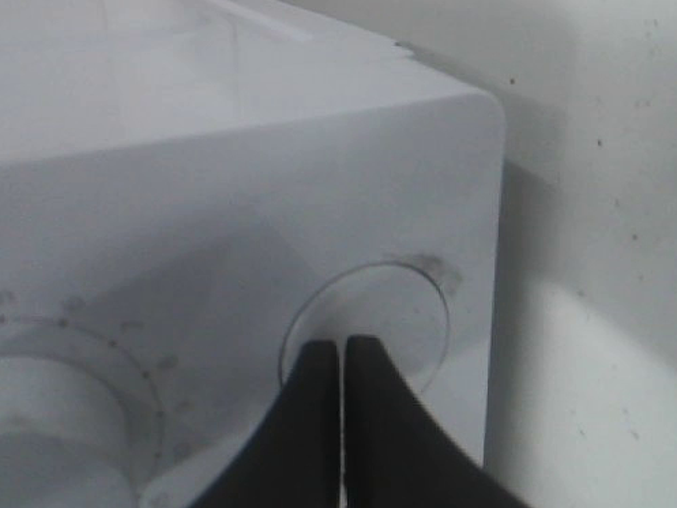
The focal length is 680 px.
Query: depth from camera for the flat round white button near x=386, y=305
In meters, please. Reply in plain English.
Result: Maybe 0.126 m.
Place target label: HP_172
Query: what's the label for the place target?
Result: The place target label is HP_172.
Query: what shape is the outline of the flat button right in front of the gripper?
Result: Round, roughly a circle
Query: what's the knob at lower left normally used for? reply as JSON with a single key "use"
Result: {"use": "turning to adjust a setting"}
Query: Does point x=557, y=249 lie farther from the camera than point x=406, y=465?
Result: Yes.
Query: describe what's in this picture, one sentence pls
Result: A close-up of a white boxy device with a flat button and a knob on its front, on a pale speckled surface, with dark gripper fingers at the bottom.
